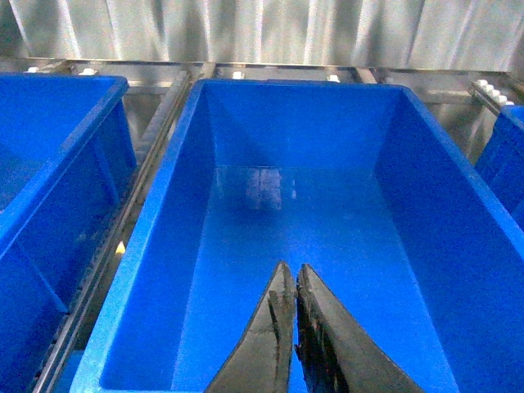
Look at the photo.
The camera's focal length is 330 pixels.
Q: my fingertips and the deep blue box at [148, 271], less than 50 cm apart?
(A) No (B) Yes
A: (B) Yes
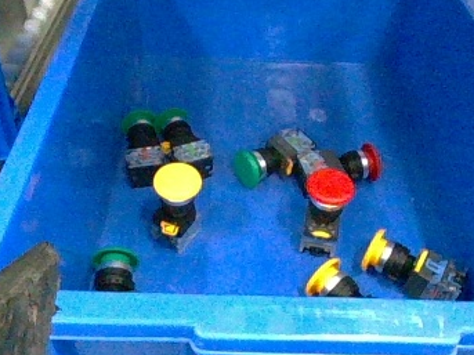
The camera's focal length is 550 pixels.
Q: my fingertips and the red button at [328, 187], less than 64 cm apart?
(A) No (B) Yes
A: (B) Yes
